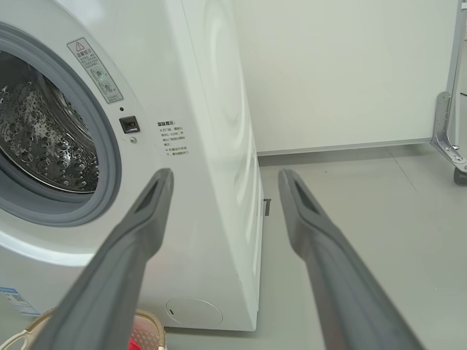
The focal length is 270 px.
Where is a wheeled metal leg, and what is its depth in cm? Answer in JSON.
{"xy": [465, 169], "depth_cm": 73.7}
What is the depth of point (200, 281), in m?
0.46
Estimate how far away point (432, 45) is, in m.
0.74
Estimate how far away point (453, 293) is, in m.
0.52
